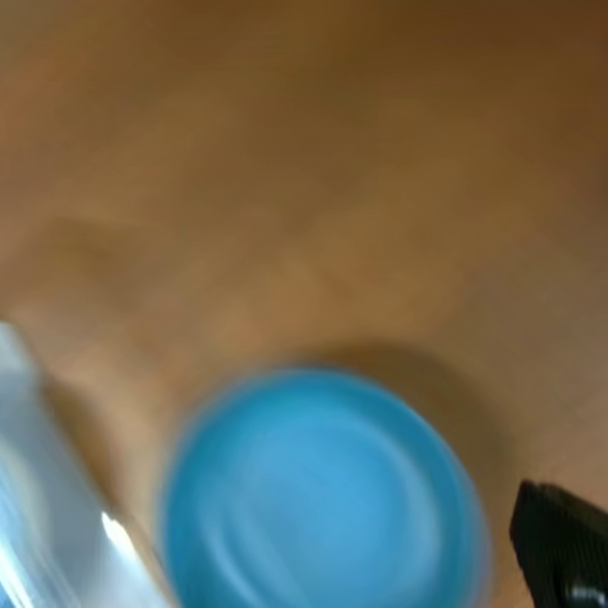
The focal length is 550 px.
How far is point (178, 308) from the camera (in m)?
0.416
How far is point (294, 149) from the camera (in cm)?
40.0
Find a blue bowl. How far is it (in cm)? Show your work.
Location: (325, 515)
Edge pixels: (166, 488), (473, 488)
Size in the image = 473 - 166 = 307 px
True size ≈ 20.9 cm
Depth = focal length · true size / size in the image = 550 · 20.9 / 307 = 37.4 cm
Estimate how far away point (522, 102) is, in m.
0.360
